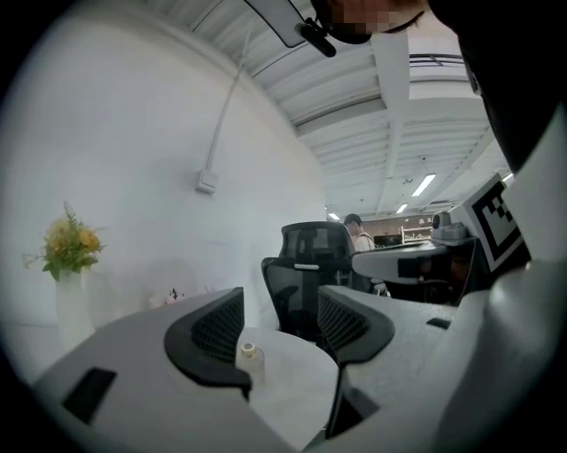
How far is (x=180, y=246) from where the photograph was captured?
16.86 inches

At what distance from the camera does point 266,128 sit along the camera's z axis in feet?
2.98

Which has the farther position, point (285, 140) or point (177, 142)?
point (285, 140)

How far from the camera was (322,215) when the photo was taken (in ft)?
6.25

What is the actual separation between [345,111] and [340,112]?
53 millimetres

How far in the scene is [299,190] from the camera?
1.30 metres

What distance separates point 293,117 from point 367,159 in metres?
1.53

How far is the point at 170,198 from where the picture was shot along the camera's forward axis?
1.324 ft

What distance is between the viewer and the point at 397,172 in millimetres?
2173

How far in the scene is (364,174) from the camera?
8.077 feet

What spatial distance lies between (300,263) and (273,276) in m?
0.18

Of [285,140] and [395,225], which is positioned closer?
[285,140]

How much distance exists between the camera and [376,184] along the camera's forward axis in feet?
8.94

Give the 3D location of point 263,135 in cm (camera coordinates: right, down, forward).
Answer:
(-13.9, -66.8, 87.5)

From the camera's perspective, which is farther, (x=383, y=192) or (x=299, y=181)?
(x=383, y=192)

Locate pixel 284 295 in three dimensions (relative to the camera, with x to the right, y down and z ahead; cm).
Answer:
(1.1, 32.6, 58.3)

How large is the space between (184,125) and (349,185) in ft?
10.87
